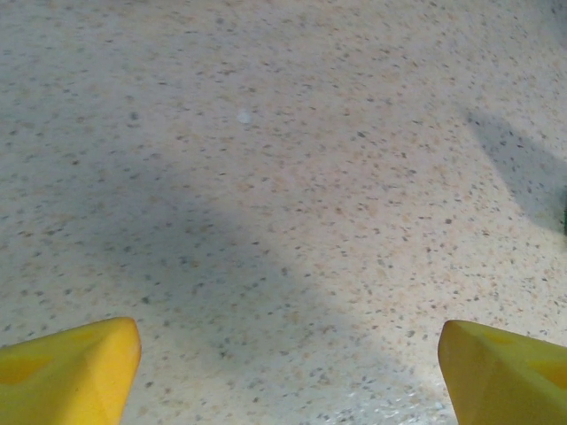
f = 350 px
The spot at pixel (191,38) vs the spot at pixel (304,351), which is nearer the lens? spot at pixel (304,351)
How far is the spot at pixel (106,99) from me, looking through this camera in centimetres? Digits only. 20.0
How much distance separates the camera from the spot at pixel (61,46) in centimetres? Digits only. 20.5
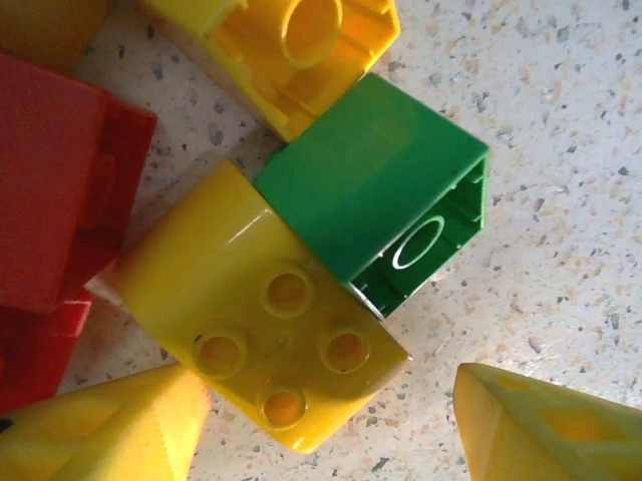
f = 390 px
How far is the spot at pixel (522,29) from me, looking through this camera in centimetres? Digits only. 9.0
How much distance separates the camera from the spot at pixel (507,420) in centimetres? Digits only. 6.6
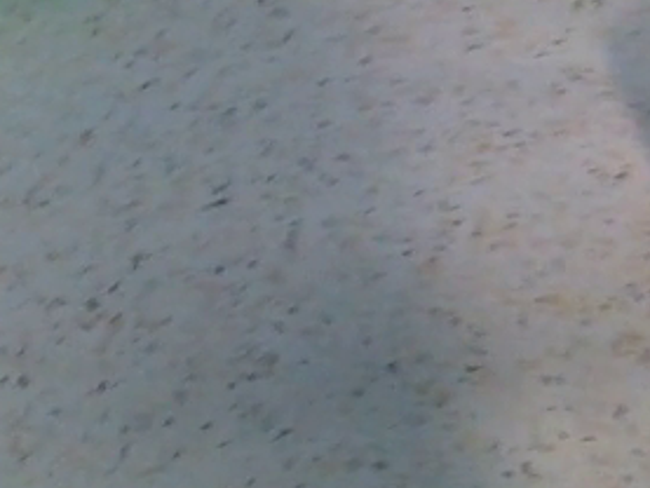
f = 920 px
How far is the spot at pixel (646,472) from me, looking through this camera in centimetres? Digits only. 21.7
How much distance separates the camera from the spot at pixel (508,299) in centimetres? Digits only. 23.8
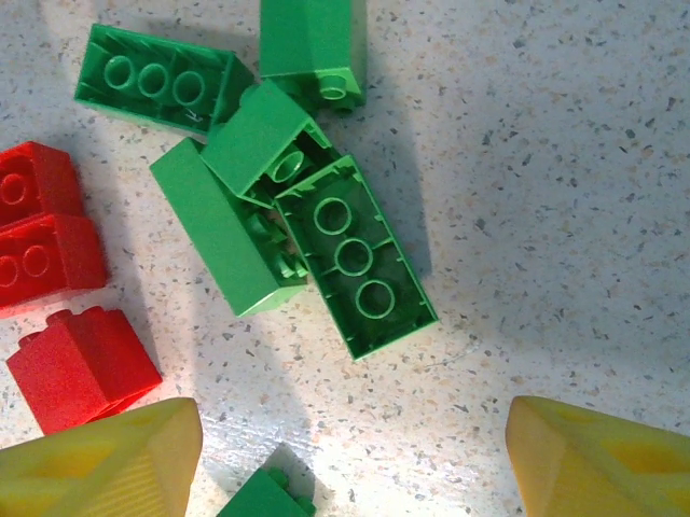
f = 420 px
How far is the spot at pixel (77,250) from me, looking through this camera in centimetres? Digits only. 17.2
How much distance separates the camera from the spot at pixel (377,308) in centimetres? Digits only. 14.5
